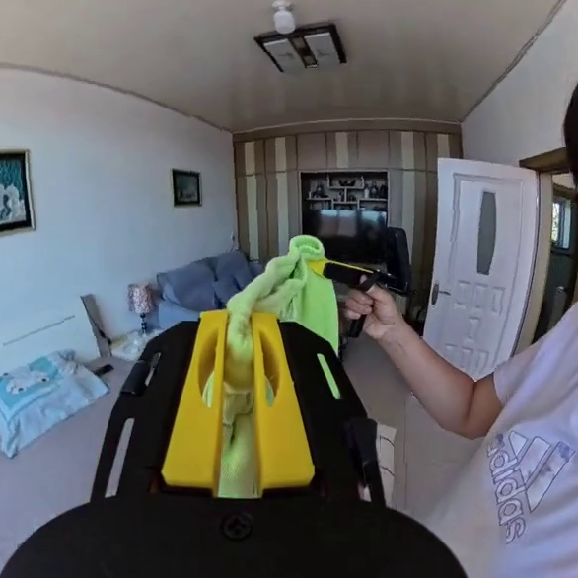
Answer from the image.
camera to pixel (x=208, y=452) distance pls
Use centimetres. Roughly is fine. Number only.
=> 6
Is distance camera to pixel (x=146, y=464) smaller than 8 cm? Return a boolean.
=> True
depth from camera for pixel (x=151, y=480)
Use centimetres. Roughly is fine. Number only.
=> 5
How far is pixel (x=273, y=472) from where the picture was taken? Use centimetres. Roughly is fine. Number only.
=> 6
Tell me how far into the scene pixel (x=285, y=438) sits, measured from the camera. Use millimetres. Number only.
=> 69
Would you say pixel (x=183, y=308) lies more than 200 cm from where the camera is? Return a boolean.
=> True
